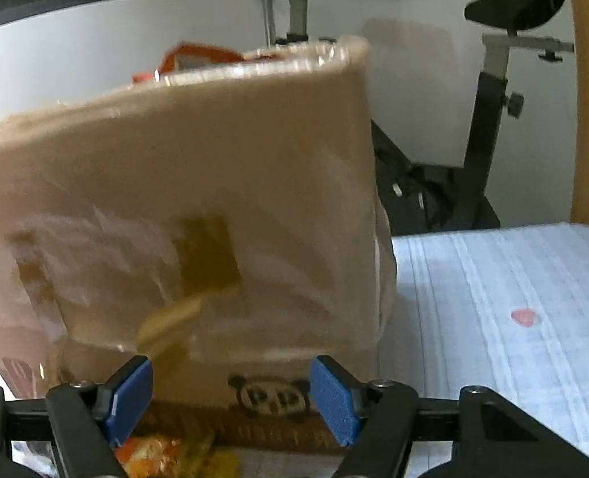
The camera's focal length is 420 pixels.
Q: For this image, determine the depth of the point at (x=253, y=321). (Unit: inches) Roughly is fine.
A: 8
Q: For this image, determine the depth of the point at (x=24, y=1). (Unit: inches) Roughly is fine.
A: 39
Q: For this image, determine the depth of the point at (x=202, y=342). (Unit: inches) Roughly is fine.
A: 8
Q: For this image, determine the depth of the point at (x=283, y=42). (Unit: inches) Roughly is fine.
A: 45
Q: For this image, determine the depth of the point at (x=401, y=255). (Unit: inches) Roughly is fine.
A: 18
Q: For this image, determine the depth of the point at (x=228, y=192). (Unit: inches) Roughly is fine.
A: 7
